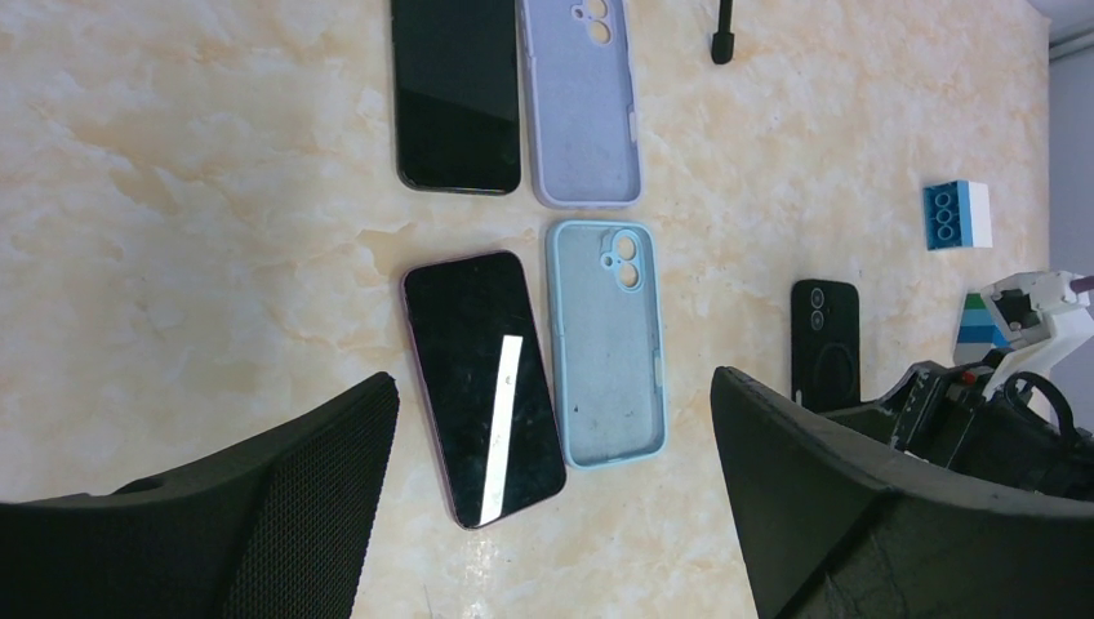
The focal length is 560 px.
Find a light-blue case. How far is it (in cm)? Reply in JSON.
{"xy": [605, 315], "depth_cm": 35.6}
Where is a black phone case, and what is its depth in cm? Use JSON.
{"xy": [826, 390], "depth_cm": 45.4}
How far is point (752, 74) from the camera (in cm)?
43.8
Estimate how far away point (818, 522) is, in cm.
9.0
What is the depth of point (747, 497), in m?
0.121
